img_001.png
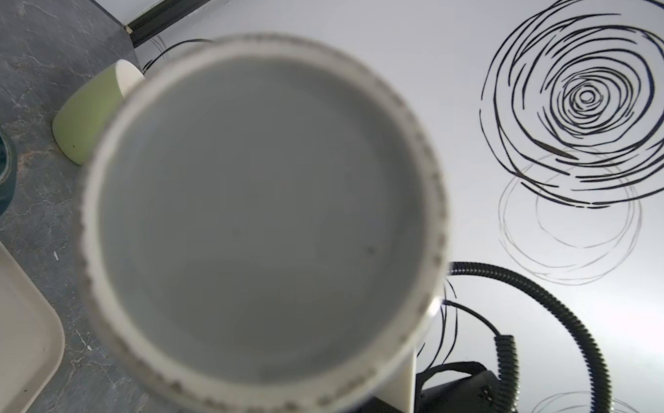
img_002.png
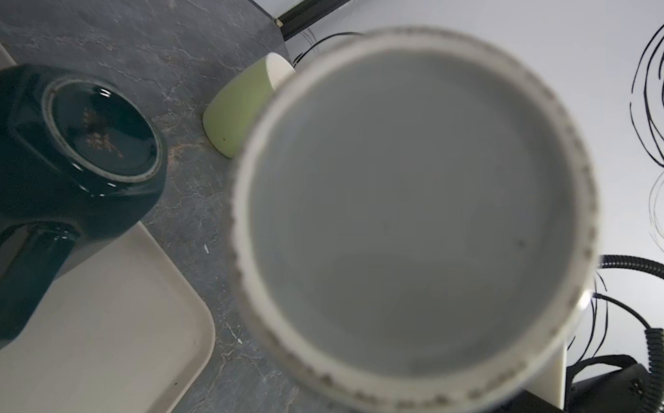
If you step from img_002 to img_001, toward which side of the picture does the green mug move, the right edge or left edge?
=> left edge
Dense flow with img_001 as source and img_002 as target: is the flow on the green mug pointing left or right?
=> right
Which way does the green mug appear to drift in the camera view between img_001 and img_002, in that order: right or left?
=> right
